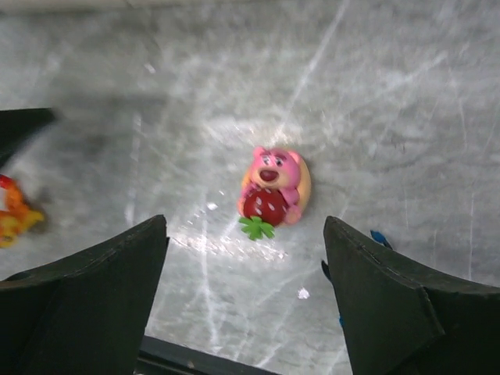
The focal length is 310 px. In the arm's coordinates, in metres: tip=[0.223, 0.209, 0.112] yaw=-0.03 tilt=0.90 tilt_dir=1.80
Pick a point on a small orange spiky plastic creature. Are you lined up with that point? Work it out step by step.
Small orange spiky plastic creature: at (19, 218)
Where the gripper would land, going straight down: (274, 212)
Error right in the picture ≈ -0.269 m
Error up in the picture ≈ -0.018 m
Picture right, in the arm's axes = (cos(yaw), sin(yaw)) = (cos(-0.03), sin(-0.03)) = (1.000, -0.030)
Picture up, in the arm's axes = (-sin(yaw), cos(yaw)) = (0.030, 1.000)
Move = error right * picture right + error up * picture up = -0.269 * (1.000, -0.030) + (-0.018) * (0.030, 1.000) = (-0.270, -0.010) m
Target = tip + move = (0.223, 0.209) + (-0.270, -0.010) = (-0.047, 0.199) m
Length of the move = sqrt((-0.270)^2 + (-0.010)^2) = 0.270 m
Lined up (within 0.02 m)? 0.270 >= 0.02, so no
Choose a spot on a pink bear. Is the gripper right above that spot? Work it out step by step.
Pink bear: at (275, 168)
Where the gripper would land, going straight down: (274, 212)
Error right in the picture ≈ -0.003 m
Error up in the picture ≈ 0.030 m
Picture right, in the arm's axes = (cos(yaw), sin(yaw)) = (cos(-0.03), sin(-0.03)) = (1.000, -0.030)
Picture up, in the arm's axes = (-sin(yaw), cos(yaw)) = (0.030, 1.000)
Move = error right * picture right + error up * picture up = -0.003 * (1.000, -0.030) + 0.030 * (0.030, 1.000) = (-0.002, 0.030) m
Target = tip + move = (0.223, 0.209) + (-0.002, 0.030) = (0.221, 0.239) m
Length of the move = sqrt((-0.002)^2 + 0.030^2) = 0.030 m
Lined up (within 0.02 m)? 0.030 >= 0.02, so no
